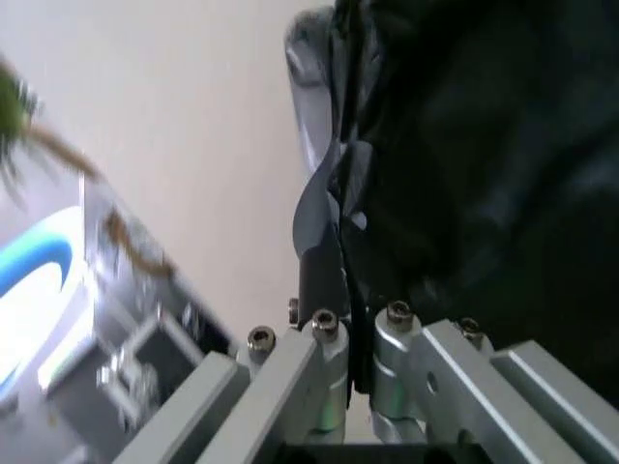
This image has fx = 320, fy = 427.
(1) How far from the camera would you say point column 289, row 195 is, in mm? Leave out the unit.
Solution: 430
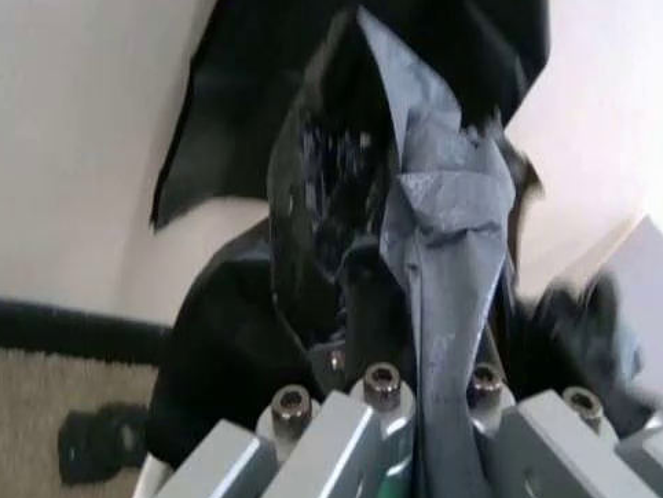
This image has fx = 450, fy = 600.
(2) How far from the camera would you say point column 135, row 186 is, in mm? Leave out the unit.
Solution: 427
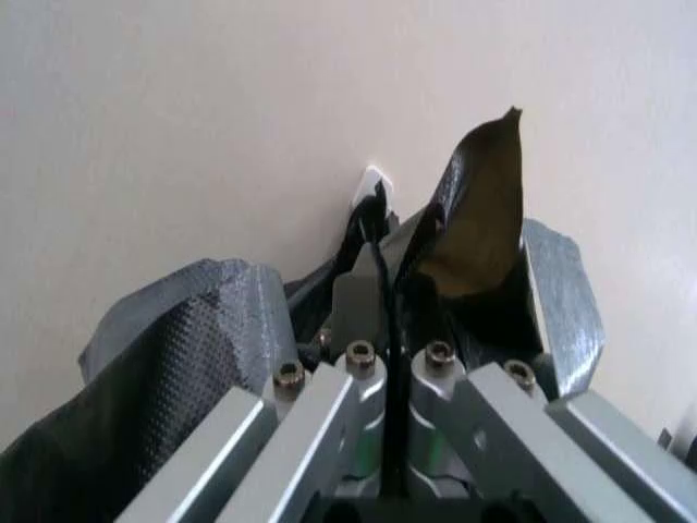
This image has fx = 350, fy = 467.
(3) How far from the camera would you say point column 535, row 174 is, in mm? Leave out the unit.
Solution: 606
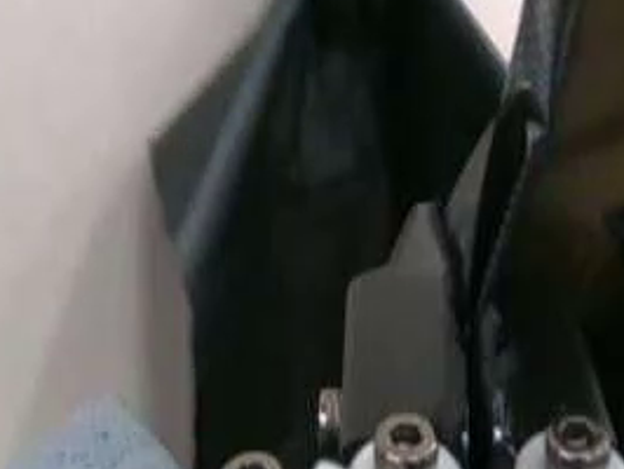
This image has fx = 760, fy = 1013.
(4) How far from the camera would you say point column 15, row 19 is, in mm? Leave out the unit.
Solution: 358
